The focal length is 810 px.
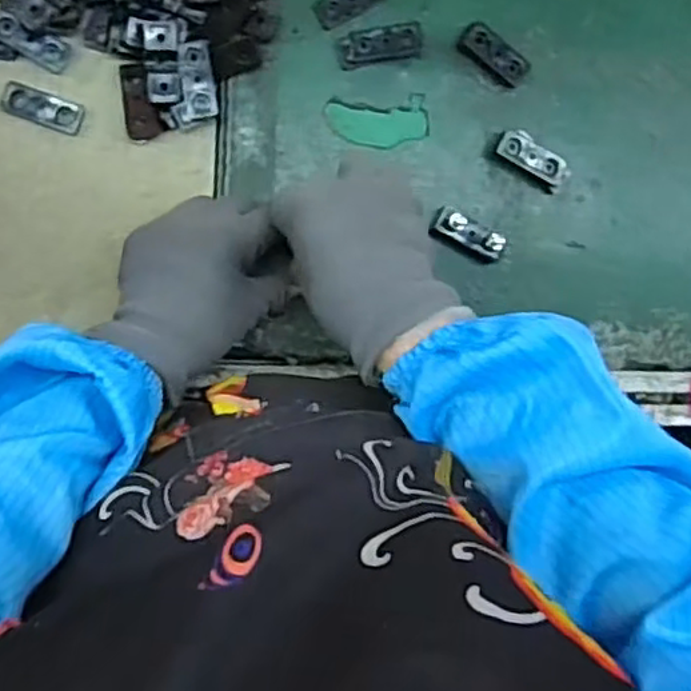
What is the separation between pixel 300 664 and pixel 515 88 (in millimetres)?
433

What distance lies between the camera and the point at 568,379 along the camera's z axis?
1.190ft

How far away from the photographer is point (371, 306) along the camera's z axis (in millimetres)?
410

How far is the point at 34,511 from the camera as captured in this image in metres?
0.382

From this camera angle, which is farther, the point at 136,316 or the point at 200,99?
the point at 200,99

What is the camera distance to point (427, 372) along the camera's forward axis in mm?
374

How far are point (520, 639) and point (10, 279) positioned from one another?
0.408m

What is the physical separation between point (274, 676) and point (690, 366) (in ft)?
1.499

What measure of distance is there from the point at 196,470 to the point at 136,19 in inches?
11.74

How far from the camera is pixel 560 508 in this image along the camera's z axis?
0.360 metres

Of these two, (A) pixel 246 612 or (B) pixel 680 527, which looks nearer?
(A) pixel 246 612

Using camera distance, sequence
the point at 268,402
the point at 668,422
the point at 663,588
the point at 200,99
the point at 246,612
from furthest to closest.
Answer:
1. the point at 668,422
2. the point at 200,99
3. the point at 268,402
4. the point at 663,588
5. the point at 246,612

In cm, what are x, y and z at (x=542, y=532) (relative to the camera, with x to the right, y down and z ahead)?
(8.5, 7.9, 36.0)

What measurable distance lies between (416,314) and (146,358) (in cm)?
15.6

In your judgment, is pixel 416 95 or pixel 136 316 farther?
pixel 416 95

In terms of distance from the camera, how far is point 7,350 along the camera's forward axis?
428 mm

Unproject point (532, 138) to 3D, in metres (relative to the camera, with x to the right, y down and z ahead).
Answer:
(0.131, -0.145, 0.551)

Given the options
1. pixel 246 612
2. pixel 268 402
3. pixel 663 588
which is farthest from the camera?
pixel 268 402

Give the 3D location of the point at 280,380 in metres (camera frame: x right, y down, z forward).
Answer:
(-0.037, 0.018, 0.474)

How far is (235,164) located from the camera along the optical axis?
0.536 m

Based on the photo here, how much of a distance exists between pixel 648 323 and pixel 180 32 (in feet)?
1.254

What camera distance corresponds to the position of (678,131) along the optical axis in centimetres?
57.7

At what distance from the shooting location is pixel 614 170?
1.876ft
